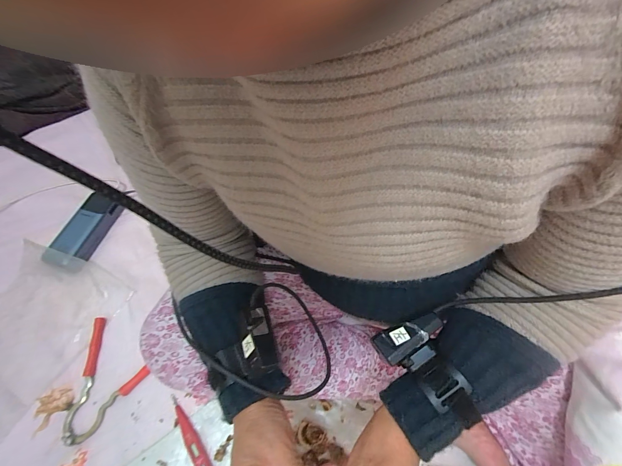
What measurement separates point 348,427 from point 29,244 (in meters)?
0.599

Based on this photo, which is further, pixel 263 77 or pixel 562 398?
pixel 562 398

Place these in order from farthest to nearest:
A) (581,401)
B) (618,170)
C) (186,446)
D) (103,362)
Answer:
(103,362)
(186,446)
(581,401)
(618,170)

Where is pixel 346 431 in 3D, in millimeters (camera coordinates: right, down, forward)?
(50, 279, 410)

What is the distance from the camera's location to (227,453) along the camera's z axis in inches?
15.74

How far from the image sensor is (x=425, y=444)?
235mm

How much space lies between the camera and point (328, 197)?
177mm

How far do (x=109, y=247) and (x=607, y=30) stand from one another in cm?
66.4

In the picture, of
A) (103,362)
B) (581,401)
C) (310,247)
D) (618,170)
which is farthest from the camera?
(103,362)

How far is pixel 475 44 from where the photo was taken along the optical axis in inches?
4.87

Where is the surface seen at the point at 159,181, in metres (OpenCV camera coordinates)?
(-0.134, -0.045, 0.258)

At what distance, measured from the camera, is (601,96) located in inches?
4.53

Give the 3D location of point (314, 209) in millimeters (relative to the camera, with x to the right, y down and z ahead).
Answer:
(2, -15, 187)

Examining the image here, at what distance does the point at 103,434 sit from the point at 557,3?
23.87 inches

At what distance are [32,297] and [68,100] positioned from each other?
50.9 cm

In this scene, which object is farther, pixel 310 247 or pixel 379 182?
pixel 310 247

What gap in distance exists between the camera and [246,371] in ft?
0.954

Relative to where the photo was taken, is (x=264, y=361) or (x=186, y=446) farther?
(x=186, y=446)

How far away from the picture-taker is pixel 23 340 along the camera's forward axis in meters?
0.461

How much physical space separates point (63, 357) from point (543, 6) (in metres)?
0.646

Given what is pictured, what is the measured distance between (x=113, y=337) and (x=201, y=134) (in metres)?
0.435

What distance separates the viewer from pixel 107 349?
463 mm

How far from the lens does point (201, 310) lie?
12.72 inches
